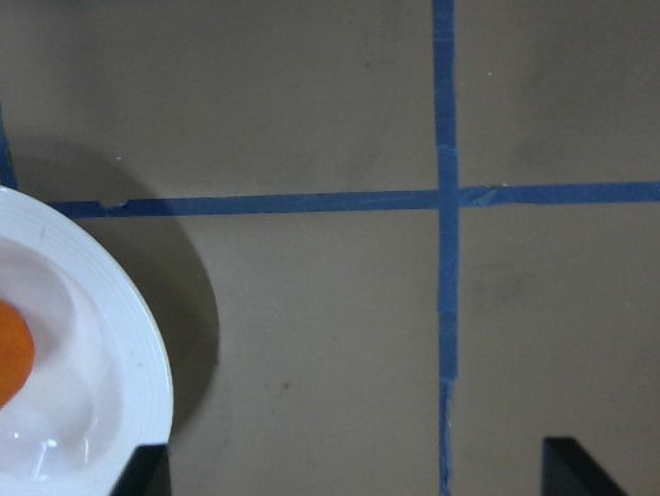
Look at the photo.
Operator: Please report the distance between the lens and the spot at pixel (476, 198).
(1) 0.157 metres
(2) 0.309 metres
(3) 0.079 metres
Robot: 2
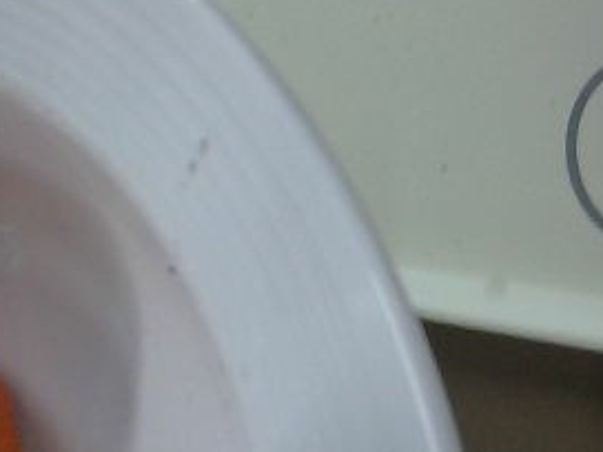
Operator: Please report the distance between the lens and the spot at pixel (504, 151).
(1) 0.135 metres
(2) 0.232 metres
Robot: 2
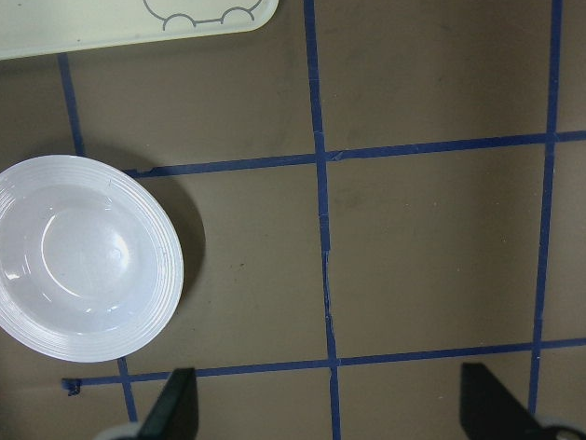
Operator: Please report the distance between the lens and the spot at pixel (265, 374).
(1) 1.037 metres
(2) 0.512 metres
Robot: 2
